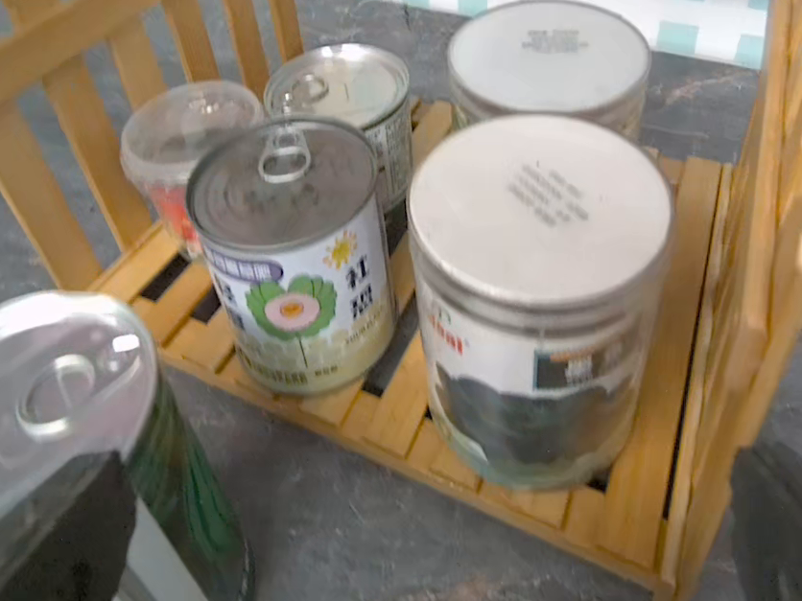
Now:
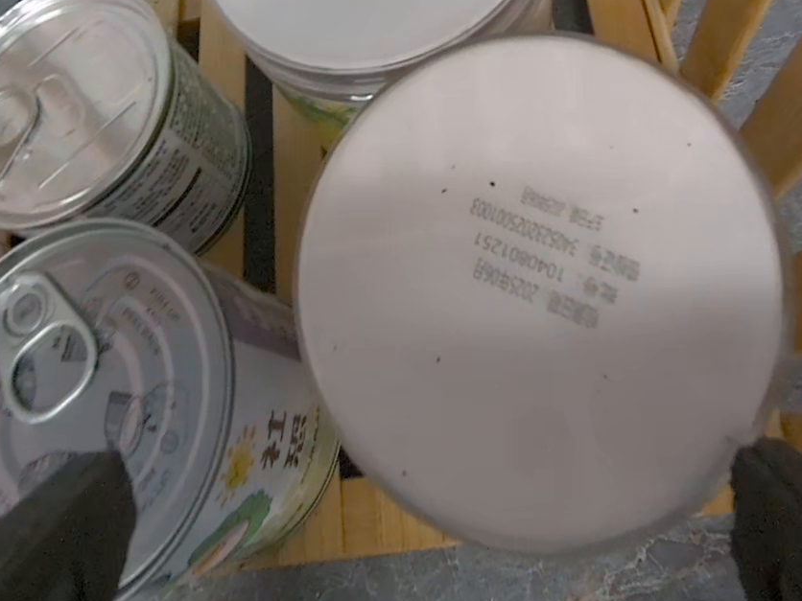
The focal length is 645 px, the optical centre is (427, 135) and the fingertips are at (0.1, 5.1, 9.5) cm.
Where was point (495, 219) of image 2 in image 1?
[530, 175]
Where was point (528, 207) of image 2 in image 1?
[549, 177]
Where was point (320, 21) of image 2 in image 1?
[493, 80]
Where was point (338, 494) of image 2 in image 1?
[353, 397]
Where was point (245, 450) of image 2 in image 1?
[348, 245]
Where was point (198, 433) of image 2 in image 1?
[334, 215]
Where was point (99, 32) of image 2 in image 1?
[373, 76]
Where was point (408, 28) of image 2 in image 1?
[534, 98]
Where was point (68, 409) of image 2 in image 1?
[283, 181]
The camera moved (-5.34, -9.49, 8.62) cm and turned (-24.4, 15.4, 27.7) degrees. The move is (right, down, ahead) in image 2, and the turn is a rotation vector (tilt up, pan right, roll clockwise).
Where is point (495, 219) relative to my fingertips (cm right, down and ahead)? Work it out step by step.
In image 1: (530, 175)
Lens distortion: small
Without the rotation = (530, 175) rotated by (24.4, -15.4, -27.7) degrees = (298, -115)
Disparity in y = -115 - 219 = -334 px
Pixels from centre = -115 - 135 = -250 px
Depth = (focal length × move down - pixels from centre × move ahead) / disparity = (645 × (-9.49) - (-250) × 8.62) / (-334) = (-6121.05 - (-2155)) / (-334) = -3966.05 / (-334) = 11.9 cm
Right of the camera = (x - centre x) × depth / focal length = (495 - 427) × 11.9 / 645 = 1.3 cm
Down from the camera = (y - centre y) × depth / focal length = (219 - 135) × 11.9 / 645 = 1.5 cm
From the fingertips = (right, down, depth) - fingertips = (1.3, 1.5, 11.9) - (0.1, 5.1, 9.5) = (1.2, -3.6, 2.4) cm
Would closing now pinch that exact spot? no
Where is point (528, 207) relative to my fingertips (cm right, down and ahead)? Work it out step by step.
In image 1: (549, 177)
Lens distortion: small
Without the rotation = (549, 177) rotated by (24.4, -15.4, -27.7) degrees = (317, -121)
Disparity in y = -121 - 207 = -328 px
Pixels from centre = -121 - 135 = -256 px
Depth = (focal length × move down - pixels from centre × move ahead) / disparity = (645 × (-9.49) - (-256) × 8.62) / (-328) = (-6121.05 - (-2206.72)) / (-328) = -3914.33 / (-328) = 11.9 cm
Right of the camera = (x - centre x) × depth / focal length = (528 - 427) × 11.9 / 645 = 1.9 cm
Down from the camera = (y - centre y) × depth / focal length = (207 - 135) × 11.9 / 645 = 1.3 cm
From the fingertips = (right, down, depth) - fingertips = (1.9, 1.3, 11.9) - (0.1, 5.1, 9.5) = (1.8, -3.8, 2.4) cm
Would closing now pinch that exact spot? no
